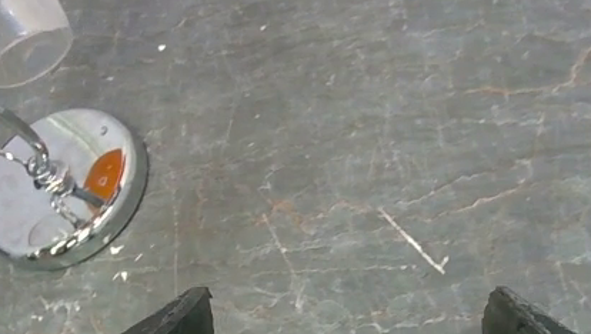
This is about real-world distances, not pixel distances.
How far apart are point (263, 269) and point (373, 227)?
0.085 m

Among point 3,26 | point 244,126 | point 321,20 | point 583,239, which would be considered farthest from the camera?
point 321,20

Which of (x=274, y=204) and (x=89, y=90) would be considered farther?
(x=89, y=90)

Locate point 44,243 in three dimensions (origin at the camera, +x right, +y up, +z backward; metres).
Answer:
(-0.193, -0.060, -0.493)

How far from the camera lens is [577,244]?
38.9cm

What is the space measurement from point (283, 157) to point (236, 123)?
5.8cm

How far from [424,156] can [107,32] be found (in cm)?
34.7

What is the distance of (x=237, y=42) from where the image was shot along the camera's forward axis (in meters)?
0.573

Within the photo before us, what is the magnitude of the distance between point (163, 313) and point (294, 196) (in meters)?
0.348

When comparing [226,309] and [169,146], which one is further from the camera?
[169,146]

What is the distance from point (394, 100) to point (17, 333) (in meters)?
0.341

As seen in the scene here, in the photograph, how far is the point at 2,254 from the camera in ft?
1.653

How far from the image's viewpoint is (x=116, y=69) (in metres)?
0.600

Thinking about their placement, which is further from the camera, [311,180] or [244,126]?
[244,126]

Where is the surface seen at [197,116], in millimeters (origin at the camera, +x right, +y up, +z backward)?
(-81, 42, -541)

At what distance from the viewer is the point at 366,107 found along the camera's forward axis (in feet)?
1.625

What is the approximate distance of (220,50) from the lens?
57.4 cm

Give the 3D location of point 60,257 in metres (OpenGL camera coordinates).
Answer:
(-0.181, -0.071, -0.493)

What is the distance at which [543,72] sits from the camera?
465 millimetres

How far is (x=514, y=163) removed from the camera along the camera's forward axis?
0.433 meters

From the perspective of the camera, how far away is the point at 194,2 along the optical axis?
61.7 centimetres

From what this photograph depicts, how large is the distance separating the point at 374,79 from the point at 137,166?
8.05 inches

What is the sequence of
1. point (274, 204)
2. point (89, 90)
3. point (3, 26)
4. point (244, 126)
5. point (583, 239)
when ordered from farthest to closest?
1. point (89, 90)
2. point (244, 126)
3. point (274, 204)
4. point (583, 239)
5. point (3, 26)
